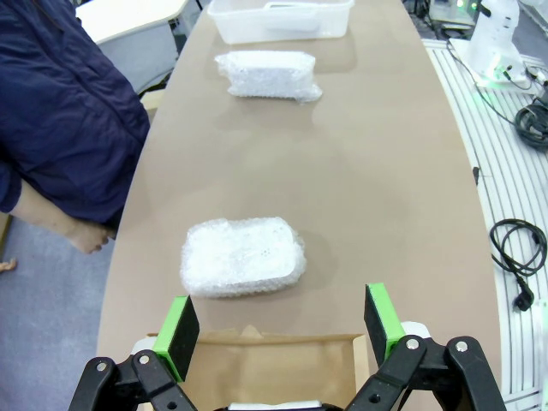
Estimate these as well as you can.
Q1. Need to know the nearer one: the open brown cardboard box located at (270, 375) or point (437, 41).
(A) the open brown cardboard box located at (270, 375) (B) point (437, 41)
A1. (A)

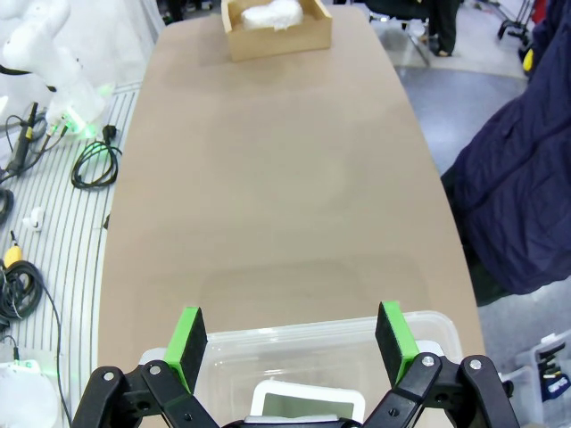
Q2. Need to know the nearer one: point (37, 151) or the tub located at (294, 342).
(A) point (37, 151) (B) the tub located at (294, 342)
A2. (B)

